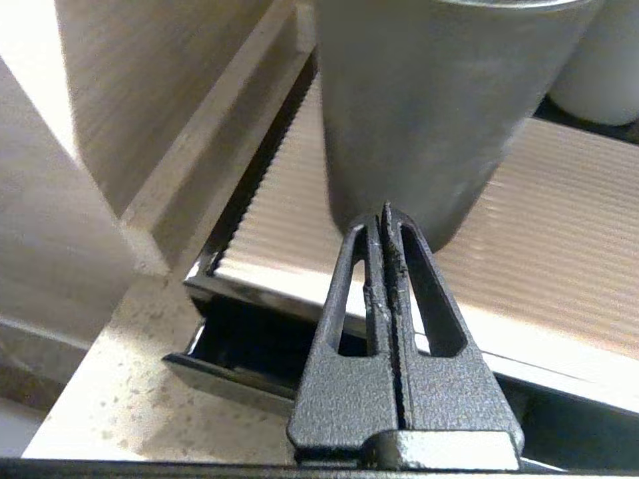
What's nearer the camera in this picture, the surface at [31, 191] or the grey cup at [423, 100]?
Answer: the grey cup at [423, 100]
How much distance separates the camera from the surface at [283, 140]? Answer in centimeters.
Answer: 22.4 cm
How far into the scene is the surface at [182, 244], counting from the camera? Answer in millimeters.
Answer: 261 mm
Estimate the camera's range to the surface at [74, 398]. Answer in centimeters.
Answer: 22.8 cm
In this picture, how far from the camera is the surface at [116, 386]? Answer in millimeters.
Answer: 231 mm
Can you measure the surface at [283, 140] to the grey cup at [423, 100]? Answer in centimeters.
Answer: 12.5 cm
